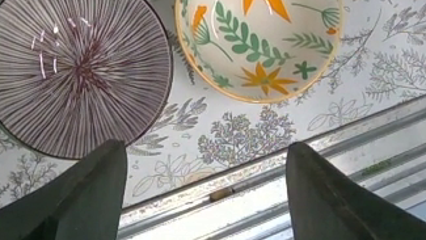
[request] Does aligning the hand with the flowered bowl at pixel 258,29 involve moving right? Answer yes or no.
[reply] Yes.
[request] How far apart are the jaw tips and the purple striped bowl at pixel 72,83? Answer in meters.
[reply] 0.218 meters.
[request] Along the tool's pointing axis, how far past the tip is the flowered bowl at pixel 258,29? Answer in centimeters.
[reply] 20.9 centimeters.
